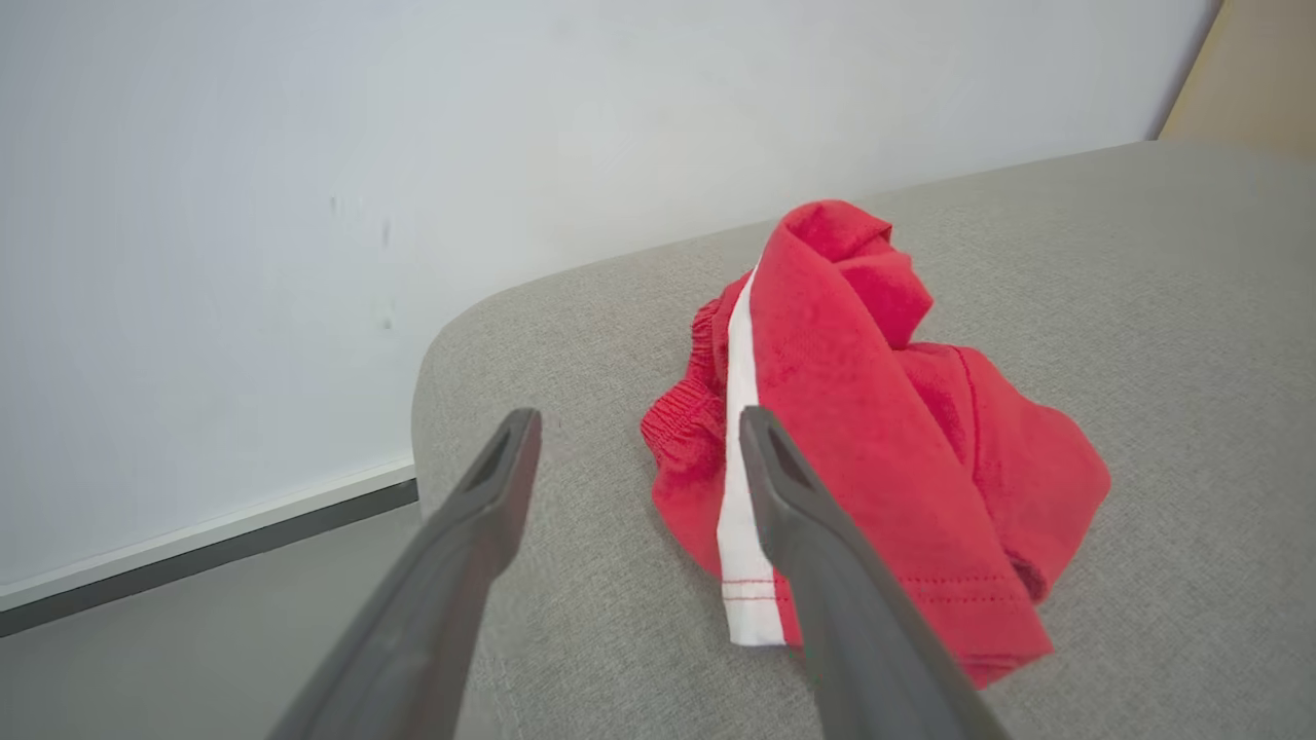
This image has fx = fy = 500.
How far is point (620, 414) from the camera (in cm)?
25.1
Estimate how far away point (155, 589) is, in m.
0.55
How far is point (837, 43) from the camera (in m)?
0.48
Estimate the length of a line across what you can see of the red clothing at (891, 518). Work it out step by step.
True size ≈ 16.6 cm
Endpoints: (698, 311), (1025, 662)
Size in the image = √((1025 − 698)² + (662 − 311)²) = 480 px
